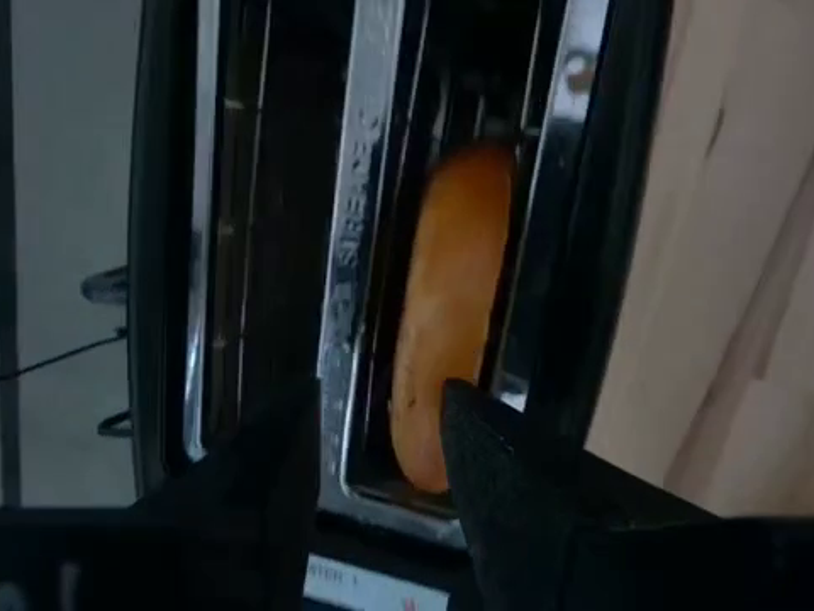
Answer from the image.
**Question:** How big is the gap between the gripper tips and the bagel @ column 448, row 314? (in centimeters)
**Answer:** About 2.1 centimeters from the bagel @ column 448, row 314.

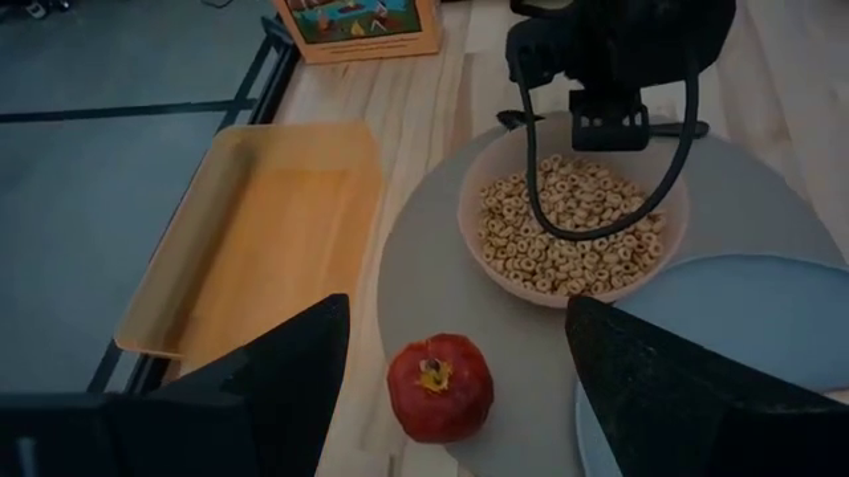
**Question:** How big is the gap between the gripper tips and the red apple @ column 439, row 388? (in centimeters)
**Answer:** About 17.4 centimeters from the red apple @ column 439, row 388.

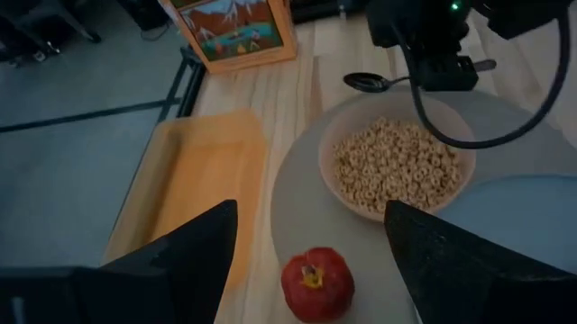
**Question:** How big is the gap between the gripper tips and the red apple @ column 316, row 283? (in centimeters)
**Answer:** About 18.3 centimeters from the red apple @ column 316, row 283.

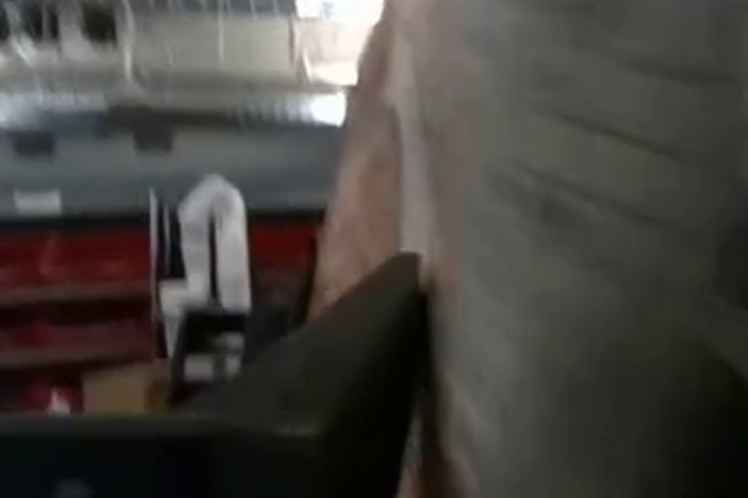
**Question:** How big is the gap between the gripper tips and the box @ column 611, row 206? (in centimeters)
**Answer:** About 3.4 centimeters from the box @ column 611, row 206.

